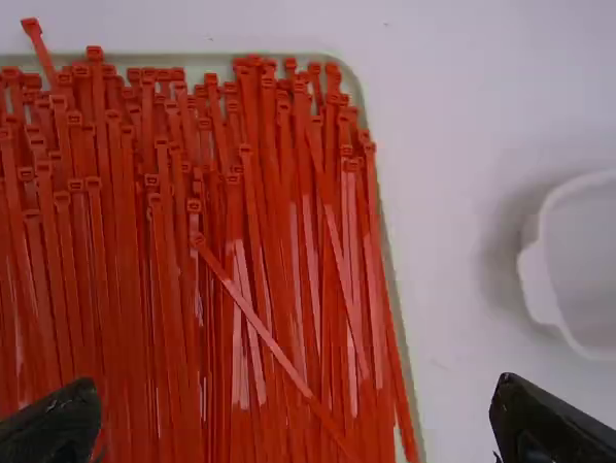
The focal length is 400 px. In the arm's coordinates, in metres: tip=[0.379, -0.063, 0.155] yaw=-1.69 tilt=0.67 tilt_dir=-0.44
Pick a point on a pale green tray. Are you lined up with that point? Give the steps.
Pale green tray: pixel (345, 76)
Going straight down, the gripper lands at: (231, 350)
Gap right in the image ≈ 0.082 m
Gap up in the image ≈ 0.203 m
Image right, in the arm's axes = (cos(yaw), sin(yaw)) = (cos(-1.69), sin(-1.69)) = (-0.119, -0.993)
Image up, in the arm's axes = (-sin(yaw), cos(yaw)) = (0.993, -0.119)
Move = gap right × image right + gap up × image up = 0.082 × (-0.119, -0.993) + 0.203 × (0.993, -0.119) = (0.192, -0.106) m
Goal = tip + move = (0.379, -0.063) + (0.192, -0.106) = (0.571, -0.169) m
Distance to move = √(0.192² + (-0.106)²) = 0.219 m
Lined up (within 0.02 m)? 0.219 ≥ 0.02, so no
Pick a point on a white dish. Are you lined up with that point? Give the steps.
White dish: pixel (575, 268)
Going straight down, the gripper lands at: (231, 350)
Gap right in the image ≈ 0.302 m
Gap up in the image ≈ 0.062 m
Image right, in the arm's axes = (cos(yaw), sin(yaw)) = (cos(-1.69), sin(-1.69)) = (-0.119, -0.993)
Image up, in the arm's axes = (-sin(yaw), cos(yaw)) = (0.993, -0.119)
Move = gap right × image right + gap up × image up = 0.302 × (-0.119, -0.993) + 0.062 × (0.993, -0.119) = (0.026, -0.307) m
Goal = tip + move = (0.379, -0.063) + (0.026, -0.307) = (0.405, -0.370) m
Distance to move = √(0.026² + (-0.307)²) = 0.308 m
Lined up (within 0.02 m)? 0.308 ≥ 0.02, so no
